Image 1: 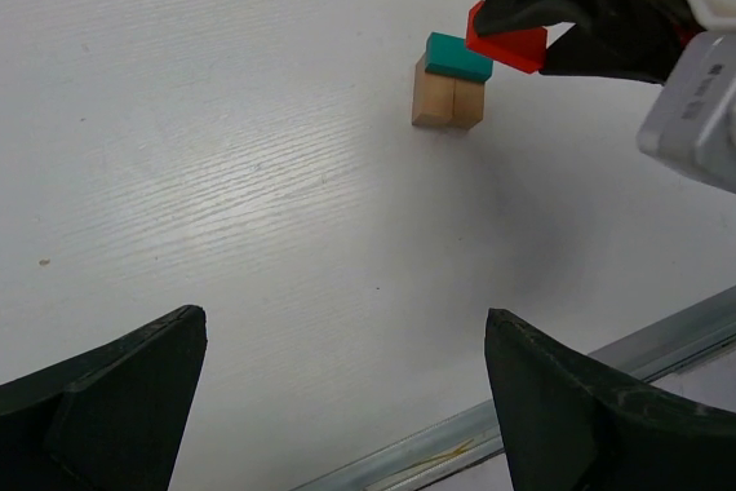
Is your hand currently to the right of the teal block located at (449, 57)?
No
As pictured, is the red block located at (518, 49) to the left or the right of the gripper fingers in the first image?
Right
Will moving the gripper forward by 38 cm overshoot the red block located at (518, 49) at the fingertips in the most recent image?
Yes
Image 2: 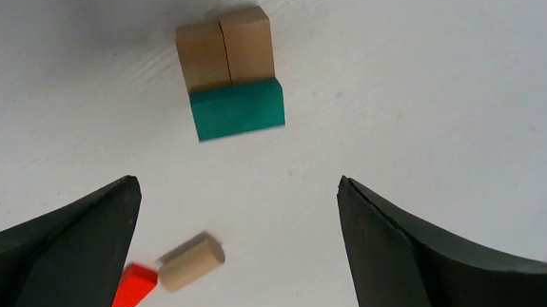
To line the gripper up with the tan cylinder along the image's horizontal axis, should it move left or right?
Left
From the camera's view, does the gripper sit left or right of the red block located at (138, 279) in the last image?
Right
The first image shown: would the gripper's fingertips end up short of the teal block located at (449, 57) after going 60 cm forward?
No
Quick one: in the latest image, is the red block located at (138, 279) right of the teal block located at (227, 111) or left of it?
Left
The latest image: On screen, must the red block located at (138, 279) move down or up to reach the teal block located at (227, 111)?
Up
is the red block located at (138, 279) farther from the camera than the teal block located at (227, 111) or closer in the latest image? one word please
Farther
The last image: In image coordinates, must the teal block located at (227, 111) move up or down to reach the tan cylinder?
Down
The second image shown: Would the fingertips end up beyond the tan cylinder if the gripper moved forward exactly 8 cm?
Yes
